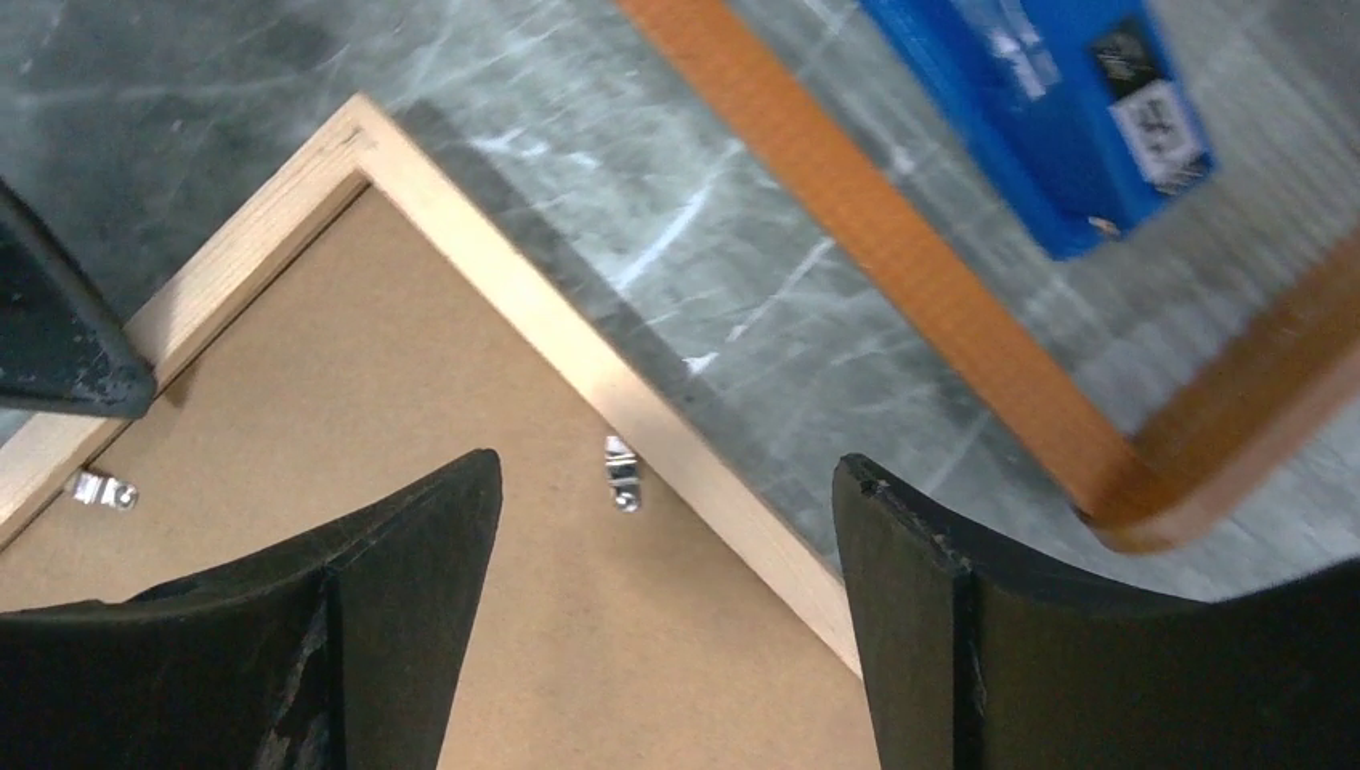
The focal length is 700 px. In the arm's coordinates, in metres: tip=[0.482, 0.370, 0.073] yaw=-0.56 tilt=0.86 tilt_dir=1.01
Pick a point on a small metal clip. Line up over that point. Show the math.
Small metal clip: pixel (621, 457)
Going straight down, the gripper lands at: (672, 448)
Error right in the picture ≈ -0.015 m
Error up in the picture ≈ -0.002 m
Picture right, in the arm's axes = (cos(yaw), sin(yaw)) = (cos(-0.56), sin(-0.56)) = (0.847, -0.531)
Picture up, in the arm's axes = (-sin(yaw), cos(yaw)) = (0.531, 0.847)
Move = error right × picture right + error up × picture up = -0.015 × (0.847, -0.531) + (-0.002) × (0.531, 0.847) = (-0.014, 0.006) m
Target = tip + move = (0.482, 0.370) + (-0.014, 0.006) = (0.468, 0.376) m
Length of the move = √((-0.014)² + 0.006²) = 0.015 m
Lined up already (within 0.02 m)? 0.015 < 0.02, so yes
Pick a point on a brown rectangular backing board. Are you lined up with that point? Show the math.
Brown rectangular backing board: pixel (643, 666)
Going straight down, the gripper lands at: (672, 448)
Error right in the picture ≈ -0.009 m
Error up in the picture ≈ -0.063 m
Picture right, in the arm's axes = (cos(yaw), sin(yaw)) = (cos(-0.56), sin(-0.56)) = (0.847, -0.531)
Picture up, in the arm's axes = (-sin(yaw), cos(yaw)) = (0.531, 0.847)
Move = error right × picture right + error up × picture up = -0.009 × (0.847, -0.531) + (-0.063) × (0.531, 0.847) = (-0.041, -0.049) m
Target = tip + move = (0.482, 0.370) + (-0.041, -0.049) = (0.441, 0.321) m
Length of the move = √((-0.041)² + (-0.049)²) = 0.064 m
Lined up (within 0.02 m)? 0.064 ≥ 0.02, so no
